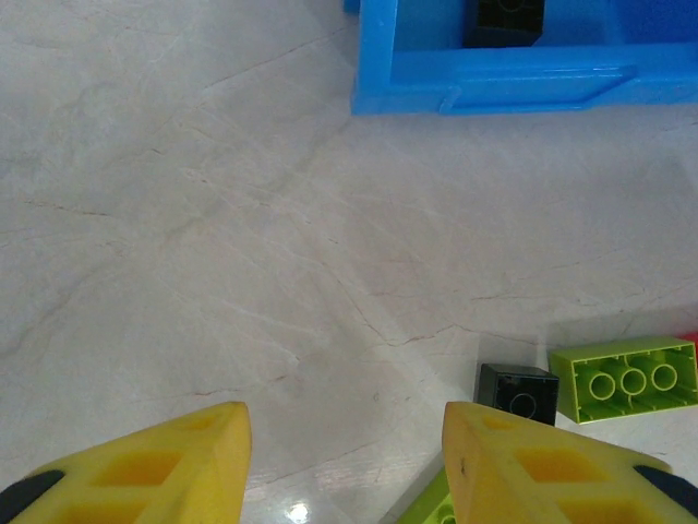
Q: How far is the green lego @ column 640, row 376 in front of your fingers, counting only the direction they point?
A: 9.3 cm
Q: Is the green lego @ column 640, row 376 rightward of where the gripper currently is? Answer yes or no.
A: yes
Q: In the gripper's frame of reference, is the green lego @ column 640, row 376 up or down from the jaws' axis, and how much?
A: down by 6.8 cm
